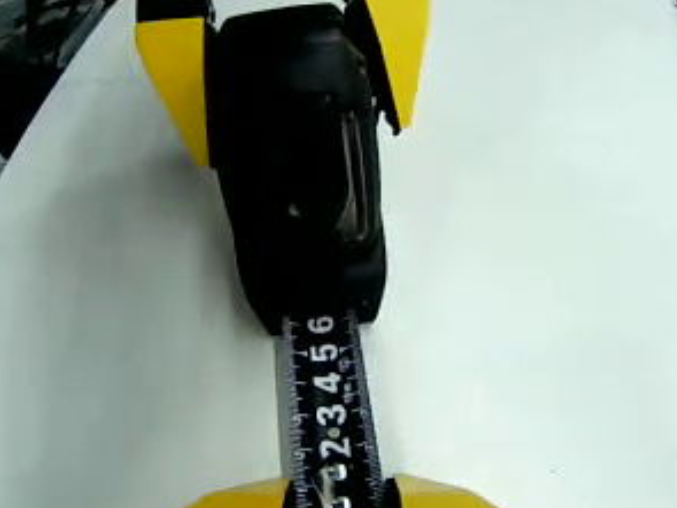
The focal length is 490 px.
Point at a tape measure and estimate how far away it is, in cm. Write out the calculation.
Pixel: (324, 387)
Opposite edges: (287, 428), (373, 419)
Size in pixels = √((373 - 287)² + (428 - 419)²) = 86 px
True size ≈ 2.4 cm
Distance = focal length × true size / size in pixels = 490 × 2.4 / 86 = 13.7 cm
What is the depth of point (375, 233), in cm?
13.6
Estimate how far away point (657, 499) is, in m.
0.108
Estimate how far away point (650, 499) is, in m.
0.108
